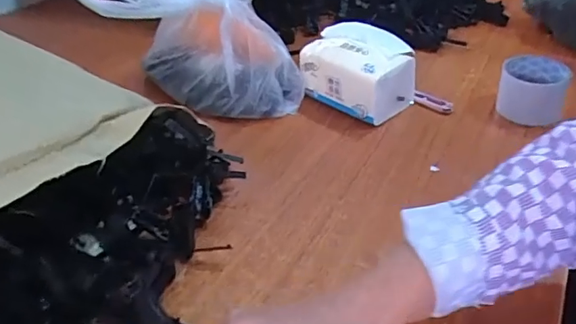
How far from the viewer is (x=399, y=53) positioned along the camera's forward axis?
24.03 inches

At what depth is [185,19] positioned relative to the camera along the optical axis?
2.135 feet

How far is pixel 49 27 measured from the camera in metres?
0.933

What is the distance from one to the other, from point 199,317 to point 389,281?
19.1cm

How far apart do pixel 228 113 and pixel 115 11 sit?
181 mm

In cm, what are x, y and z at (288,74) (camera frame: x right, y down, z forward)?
(0.3, -11.4, 64.5)

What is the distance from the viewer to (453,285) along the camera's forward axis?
11.89 inches

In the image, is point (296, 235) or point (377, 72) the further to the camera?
point (377, 72)

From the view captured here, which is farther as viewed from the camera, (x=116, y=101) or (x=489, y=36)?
(x=489, y=36)

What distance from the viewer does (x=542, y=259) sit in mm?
317

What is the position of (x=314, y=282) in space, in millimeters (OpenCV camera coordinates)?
(25, 104, 439)

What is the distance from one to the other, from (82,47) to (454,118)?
62.2 cm

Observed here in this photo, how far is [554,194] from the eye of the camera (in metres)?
0.309

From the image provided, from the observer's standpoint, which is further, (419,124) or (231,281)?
(419,124)

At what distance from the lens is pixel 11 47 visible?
22.63 inches

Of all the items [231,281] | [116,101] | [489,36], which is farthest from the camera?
[489,36]

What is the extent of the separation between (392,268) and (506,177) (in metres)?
0.105

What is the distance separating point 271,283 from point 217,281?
0.152 ft

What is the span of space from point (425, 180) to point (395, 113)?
4.83 inches

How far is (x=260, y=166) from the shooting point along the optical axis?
0.567 meters

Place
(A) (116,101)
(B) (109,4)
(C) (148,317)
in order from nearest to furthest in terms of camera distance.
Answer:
(C) (148,317), (A) (116,101), (B) (109,4)

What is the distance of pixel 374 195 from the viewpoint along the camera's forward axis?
1.692 ft

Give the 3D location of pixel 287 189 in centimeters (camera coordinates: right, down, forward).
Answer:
(0.2, 2.8, 53.0)
